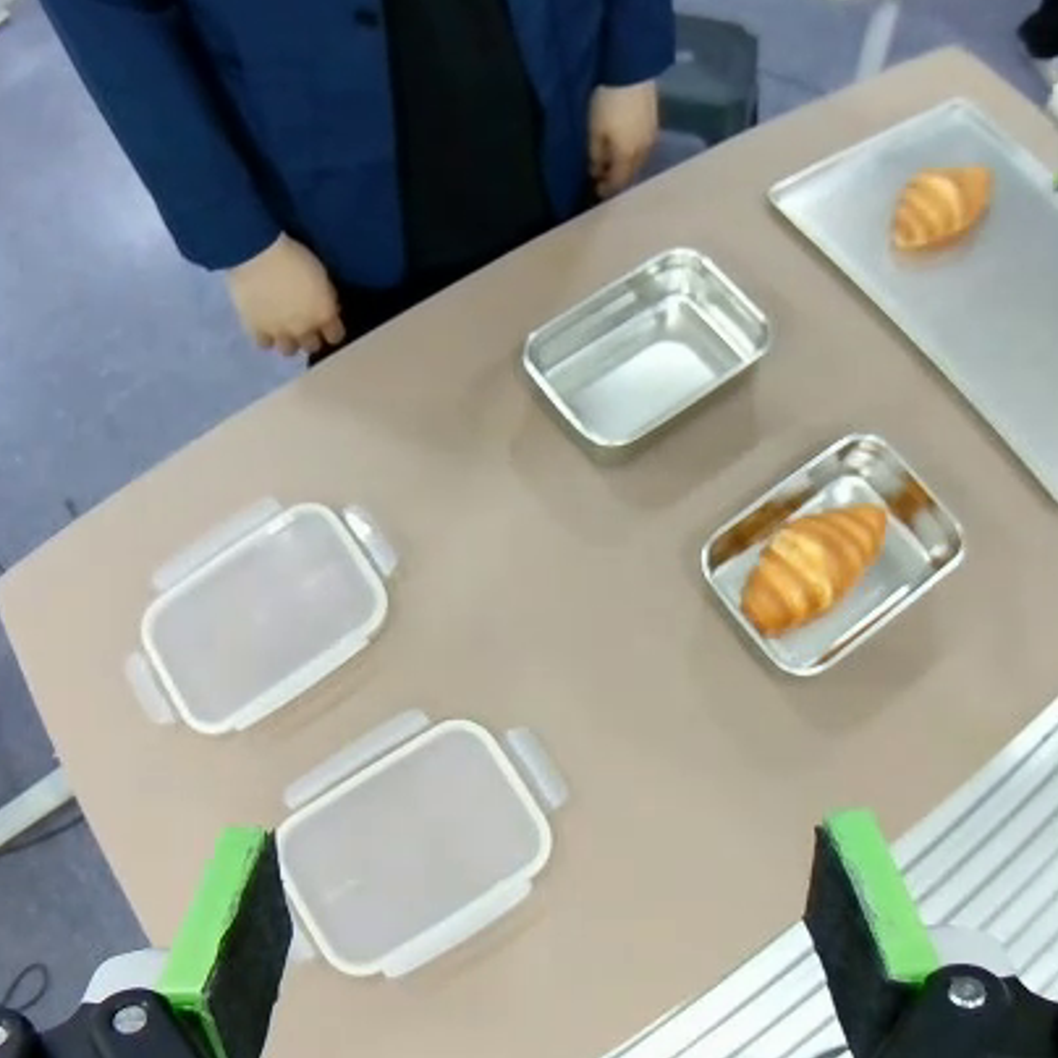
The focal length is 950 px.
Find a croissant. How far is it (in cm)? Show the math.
Location: (820, 553)
Edges: (781, 530), (845, 595)
Apparent span = sqrt((845 - 781)**2 + (595 - 530)**2) = 91 px
Real span ~ 6.9 cm
Distance = focal length * real span / apparent span = 950 * 6.9 / 91 = 72.0 cm
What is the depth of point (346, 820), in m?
0.674
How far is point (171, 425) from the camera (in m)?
1.802
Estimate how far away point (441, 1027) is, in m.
0.622
